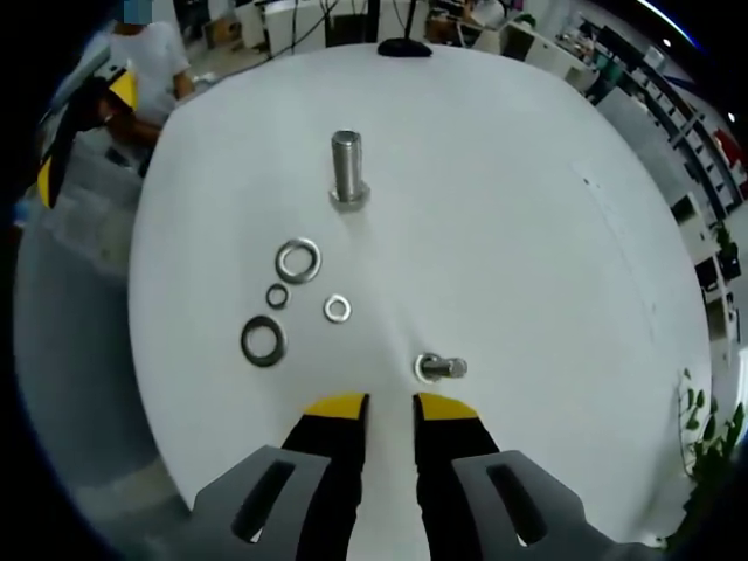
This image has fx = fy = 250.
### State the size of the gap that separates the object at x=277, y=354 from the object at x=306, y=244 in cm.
3 centimeters

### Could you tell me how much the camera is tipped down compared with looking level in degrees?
71 degrees

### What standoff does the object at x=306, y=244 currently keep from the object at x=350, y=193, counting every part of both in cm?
3 centimeters

